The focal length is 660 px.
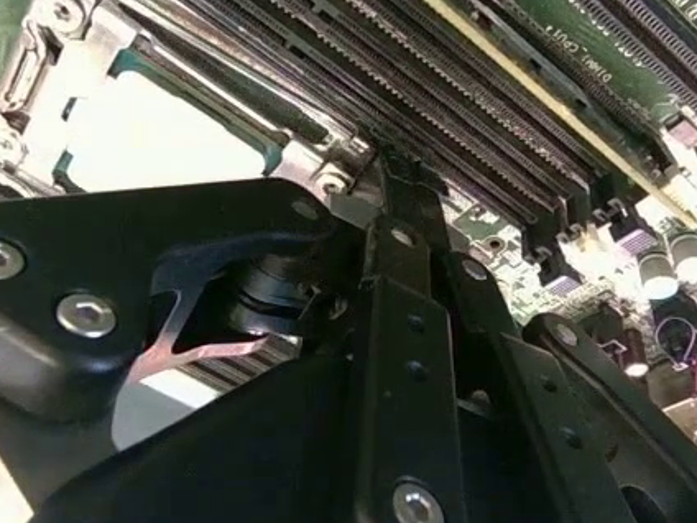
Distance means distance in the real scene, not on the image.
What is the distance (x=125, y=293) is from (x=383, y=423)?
0.109 feet

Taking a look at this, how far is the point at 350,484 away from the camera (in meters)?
0.065

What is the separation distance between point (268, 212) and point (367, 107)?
50mm

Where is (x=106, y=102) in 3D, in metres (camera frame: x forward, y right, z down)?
(0.146, -0.055, -0.036)

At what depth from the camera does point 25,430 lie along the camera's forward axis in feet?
0.224

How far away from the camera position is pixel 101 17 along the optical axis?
133 mm

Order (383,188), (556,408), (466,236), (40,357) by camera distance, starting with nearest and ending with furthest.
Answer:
1. (40,357)
2. (556,408)
3. (383,188)
4. (466,236)

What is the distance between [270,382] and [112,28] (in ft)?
0.304

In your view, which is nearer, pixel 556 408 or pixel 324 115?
pixel 556 408

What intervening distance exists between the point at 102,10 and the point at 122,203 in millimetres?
65

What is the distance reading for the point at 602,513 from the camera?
0.240 ft

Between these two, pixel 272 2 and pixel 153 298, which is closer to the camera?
pixel 153 298

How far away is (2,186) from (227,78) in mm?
83

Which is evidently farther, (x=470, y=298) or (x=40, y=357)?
(x=470, y=298)

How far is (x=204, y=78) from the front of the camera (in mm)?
141

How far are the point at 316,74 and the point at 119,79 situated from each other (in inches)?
1.71

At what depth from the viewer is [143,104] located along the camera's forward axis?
0.144m

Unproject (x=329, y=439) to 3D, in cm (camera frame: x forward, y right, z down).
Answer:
(7.5, -0.2, 2.0)

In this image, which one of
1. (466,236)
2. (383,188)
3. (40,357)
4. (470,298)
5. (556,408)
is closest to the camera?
(40,357)

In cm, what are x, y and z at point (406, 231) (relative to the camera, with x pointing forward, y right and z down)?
(12.1, 1.1, -0.6)

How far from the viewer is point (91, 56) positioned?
0.139 m

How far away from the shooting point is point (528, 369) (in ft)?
0.304

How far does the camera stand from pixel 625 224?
13.7cm
